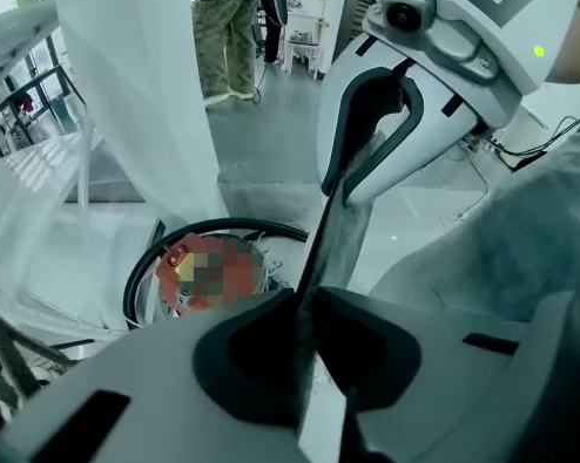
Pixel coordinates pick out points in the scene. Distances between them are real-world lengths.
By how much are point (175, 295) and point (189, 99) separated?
1.697 feet

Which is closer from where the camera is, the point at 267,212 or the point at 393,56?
the point at 393,56

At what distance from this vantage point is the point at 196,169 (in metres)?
0.51

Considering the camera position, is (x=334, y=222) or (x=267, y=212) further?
(x=267, y=212)

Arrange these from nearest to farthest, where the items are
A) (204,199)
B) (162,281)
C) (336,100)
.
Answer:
(336,100) < (162,281) < (204,199)

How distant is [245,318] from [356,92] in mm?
142

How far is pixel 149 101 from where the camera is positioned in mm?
256

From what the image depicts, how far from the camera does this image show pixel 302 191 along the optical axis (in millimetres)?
830

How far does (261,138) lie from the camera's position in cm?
95.5

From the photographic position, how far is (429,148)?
75mm

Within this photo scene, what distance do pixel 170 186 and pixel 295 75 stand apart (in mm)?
2590

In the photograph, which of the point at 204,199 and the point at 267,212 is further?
the point at 267,212

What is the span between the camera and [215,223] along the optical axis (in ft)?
1.78

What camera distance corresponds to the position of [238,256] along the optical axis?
1.493ft

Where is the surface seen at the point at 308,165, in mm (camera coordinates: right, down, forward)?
(94, -339, 869)

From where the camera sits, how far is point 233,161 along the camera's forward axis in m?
0.82

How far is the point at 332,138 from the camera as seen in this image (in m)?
0.11

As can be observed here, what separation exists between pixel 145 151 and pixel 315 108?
4.725 feet

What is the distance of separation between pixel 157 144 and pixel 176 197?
0.659 feet

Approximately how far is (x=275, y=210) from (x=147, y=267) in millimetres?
621

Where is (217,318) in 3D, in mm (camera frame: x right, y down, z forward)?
(-30, 37, 70)

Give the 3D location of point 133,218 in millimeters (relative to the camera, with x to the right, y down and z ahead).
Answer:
(-757, -37, 707)

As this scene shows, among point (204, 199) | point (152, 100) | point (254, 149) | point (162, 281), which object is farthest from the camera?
point (254, 149)
